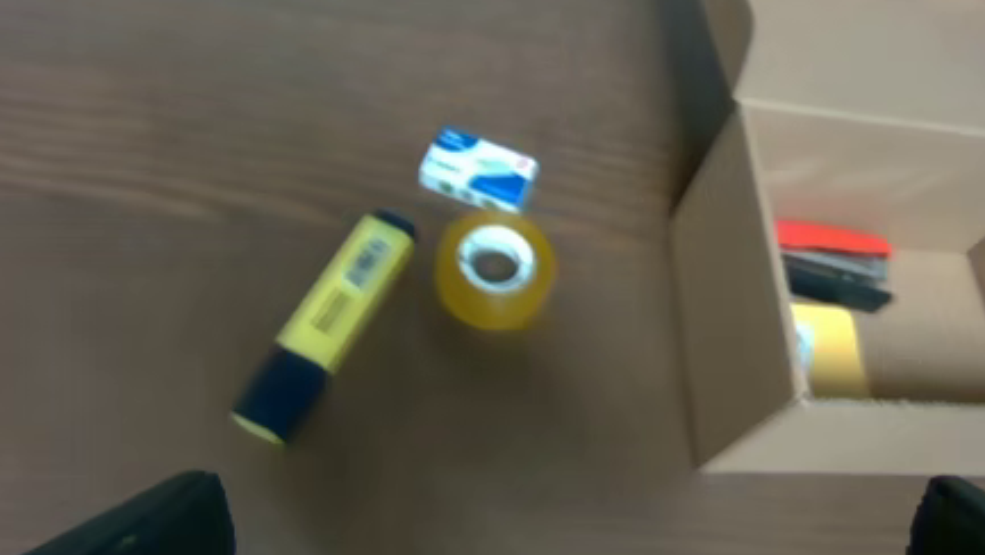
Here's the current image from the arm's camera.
Operator: how far r the fingers from the yellow roll at [497, 255]
Use cm. A rough figure will do.
Robot: 27 cm
Operator: would 20 cm of forward travel leave the gripper short of the barcode label at [374, 249]
Robot: yes
Operator: Left or right of the claw is the barcode label at [374, 249]?
Robot: left
